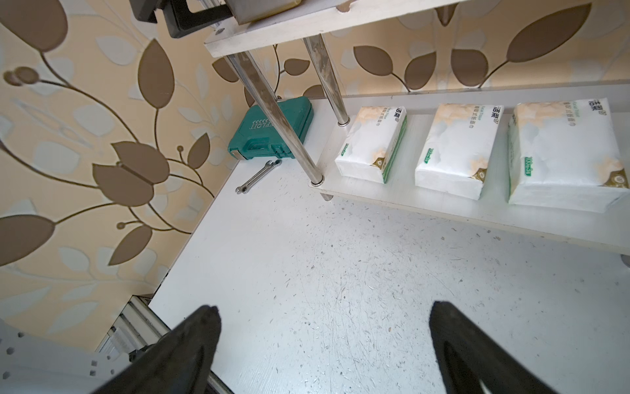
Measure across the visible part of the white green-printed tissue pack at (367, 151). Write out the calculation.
True size ≈ 13.3 cm
Endpoints: (357, 178), (384, 106)
Size in pixels = √((384 - 357)² + (178 - 106)²) = 77 px
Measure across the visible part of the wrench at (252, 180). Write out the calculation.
True size ≈ 15.1 cm
Endpoints: (237, 194), (278, 159)
Size in pixels = √((278 - 237)² + (194 - 159)²) = 54 px
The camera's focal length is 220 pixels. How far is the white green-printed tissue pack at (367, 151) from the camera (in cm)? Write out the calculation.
Distance from the camera = focal length · true size / size in pixels = 220 · 13.3 / 77 = 38.0 cm
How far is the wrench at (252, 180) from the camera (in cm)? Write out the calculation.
Distance from the camera = focal length · true size / size in pixels = 220 · 15.1 / 54 = 61.5 cm
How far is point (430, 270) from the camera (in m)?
0.363
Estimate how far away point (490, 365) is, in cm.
6.4
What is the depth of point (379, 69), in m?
0.568
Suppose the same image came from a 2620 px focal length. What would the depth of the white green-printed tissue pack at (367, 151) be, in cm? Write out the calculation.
Distance from the camera = focal length · true size / size in pixels = 2620 · 13.3 / 77 = 452.5 cm
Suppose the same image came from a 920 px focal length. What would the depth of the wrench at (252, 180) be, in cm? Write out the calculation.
Distance from the camera = focal length · true size / size in pixels = 920 · 15.1 / 54 = 257.3 cm
